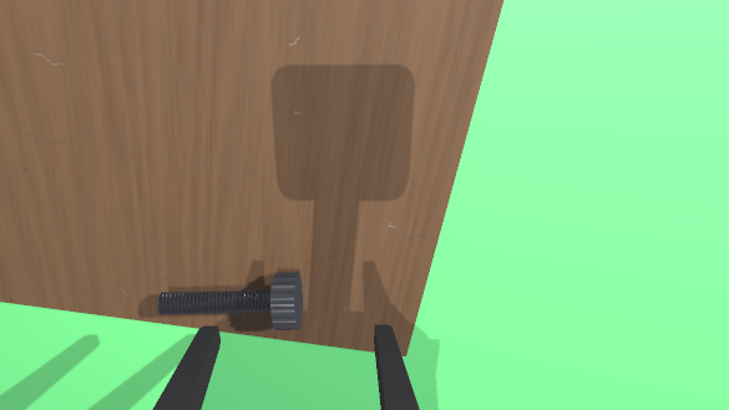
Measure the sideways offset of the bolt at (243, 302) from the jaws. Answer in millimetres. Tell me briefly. Best guess: 28 millimeters left.
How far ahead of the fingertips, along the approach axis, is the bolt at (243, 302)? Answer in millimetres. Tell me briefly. Approx. 61 millimeters.
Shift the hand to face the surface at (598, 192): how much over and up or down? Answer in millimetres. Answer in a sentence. Adjust 113 millimeters right and 7 millimeters up.
